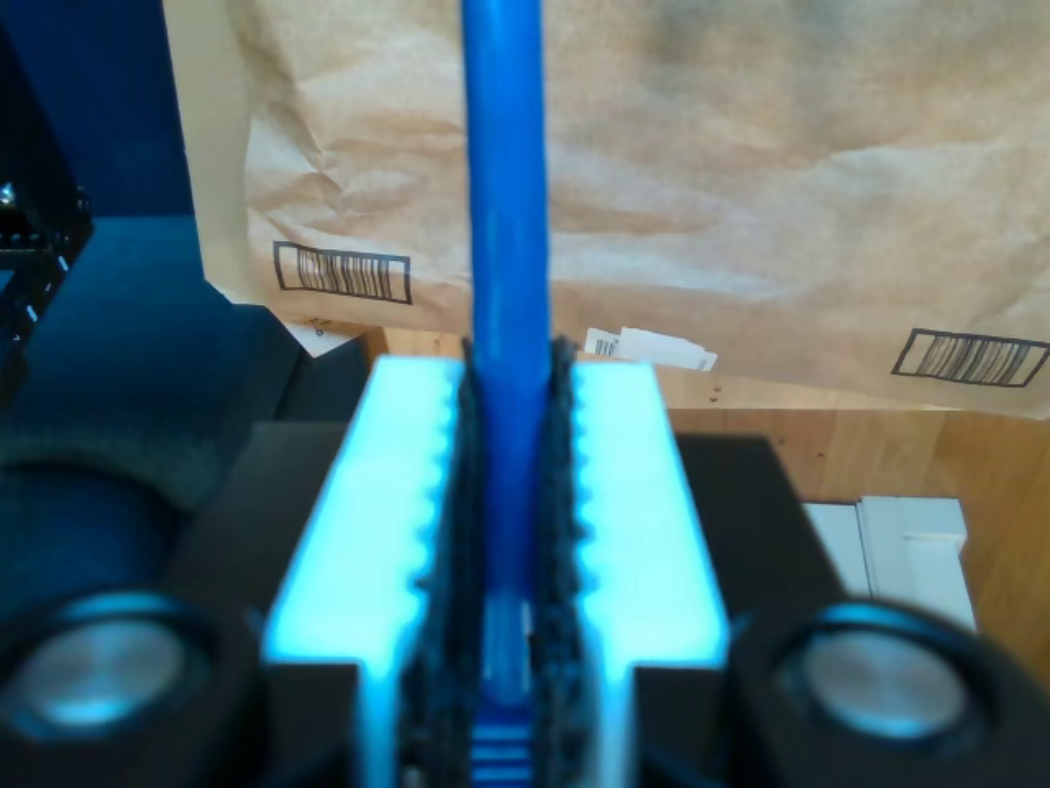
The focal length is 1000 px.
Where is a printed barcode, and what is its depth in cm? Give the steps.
Position in the image: (363, 274)
Edges: (275, 264), (409, 280)
Size in pixels = √((409 − 275)² + (280 − 264)²) = 135 px
True size ≈ 7.3 cm
Distance from the camera = focal length × true size ÷ size in pixels = 1000 × 7.3 ÷ 135 = 54.1 cm
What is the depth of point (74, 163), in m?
0.61
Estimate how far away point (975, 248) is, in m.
0.54
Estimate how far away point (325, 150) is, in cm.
52.4
